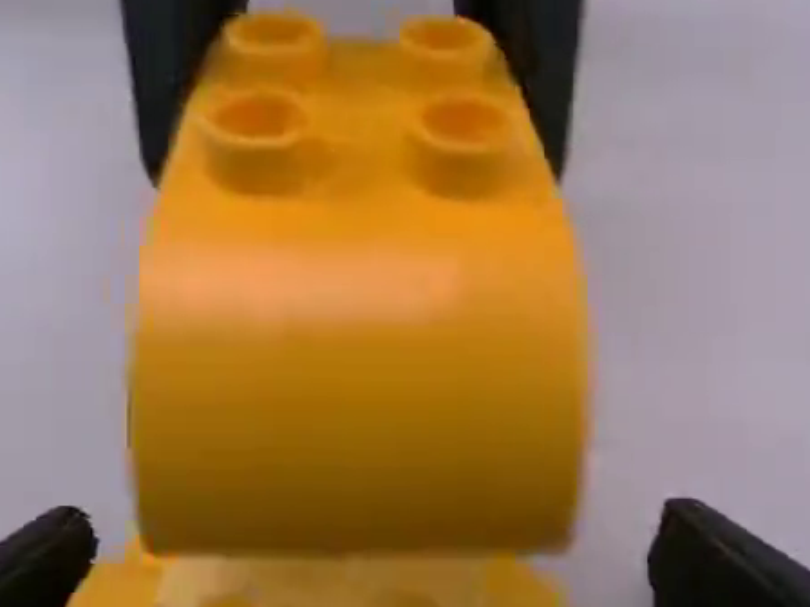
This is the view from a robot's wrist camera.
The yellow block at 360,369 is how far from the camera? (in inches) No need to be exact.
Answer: 2 in
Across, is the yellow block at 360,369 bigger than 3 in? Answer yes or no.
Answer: No
